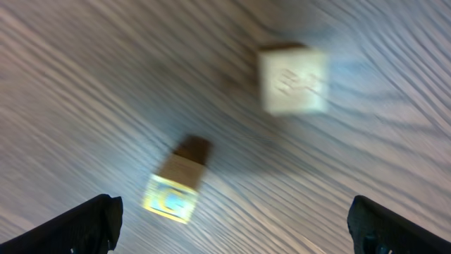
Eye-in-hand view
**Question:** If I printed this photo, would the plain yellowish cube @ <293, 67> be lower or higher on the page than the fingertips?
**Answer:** In the photo, the plain yellowish cube @ <293, 67> appears higher than the fingertips.

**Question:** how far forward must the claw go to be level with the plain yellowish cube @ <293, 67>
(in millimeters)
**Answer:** 44 millimeters along the approach axis.

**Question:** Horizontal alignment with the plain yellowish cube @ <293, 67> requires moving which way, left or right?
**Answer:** The plain yellowish cube @ <293, 67>? right.

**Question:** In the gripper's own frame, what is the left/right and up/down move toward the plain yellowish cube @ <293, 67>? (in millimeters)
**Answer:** Move the gripper 34 millimeters right and 49 millimeters up.

